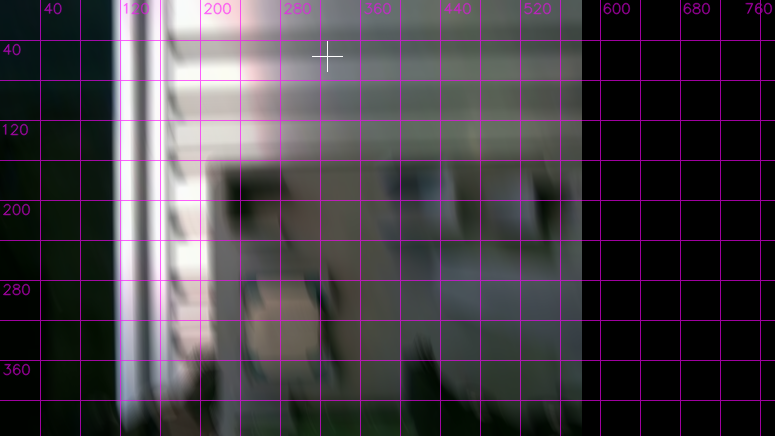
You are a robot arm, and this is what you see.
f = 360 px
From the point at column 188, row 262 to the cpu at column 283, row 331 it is 78 millimeters.
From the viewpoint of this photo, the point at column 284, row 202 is 231 millimeters away.
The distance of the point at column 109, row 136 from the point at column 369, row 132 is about 1064 millimeters.
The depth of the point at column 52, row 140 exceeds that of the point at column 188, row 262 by 858 millimeters.
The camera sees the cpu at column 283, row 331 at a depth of 212 millimeters.
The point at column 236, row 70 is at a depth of 240 millimeters.
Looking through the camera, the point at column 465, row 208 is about 230 millimeters away.
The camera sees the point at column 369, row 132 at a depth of 238 millimeters.
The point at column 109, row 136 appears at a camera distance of 1092 millimeters.
